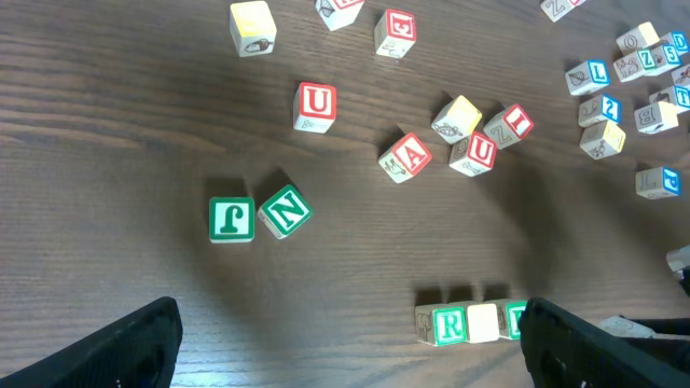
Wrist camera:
In reality, the red-lettered cube at 315,107 is 1.4 inches wide.
Along the camera's viewing axis, the red-lettered cube at 315,107 is 11.2 inches out.
To grasp the numbered cube at 233,210, the gripper must open about 1.2 inches.
